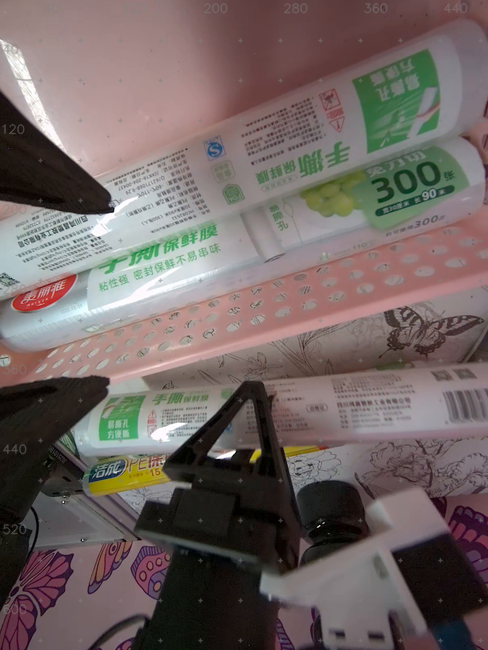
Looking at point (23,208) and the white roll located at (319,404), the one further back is the white roll located at (319,404).
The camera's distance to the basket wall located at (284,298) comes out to 6.6 inches.
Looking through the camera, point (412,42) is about 4.3 inches away.
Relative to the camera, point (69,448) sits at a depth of 15.0 inches.
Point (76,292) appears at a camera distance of 7.2 inches.
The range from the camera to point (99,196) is 3.2 inches.
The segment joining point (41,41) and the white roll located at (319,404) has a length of 10.7 inches.
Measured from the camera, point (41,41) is 5.2 inches away.
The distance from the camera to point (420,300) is 5.4 inches.
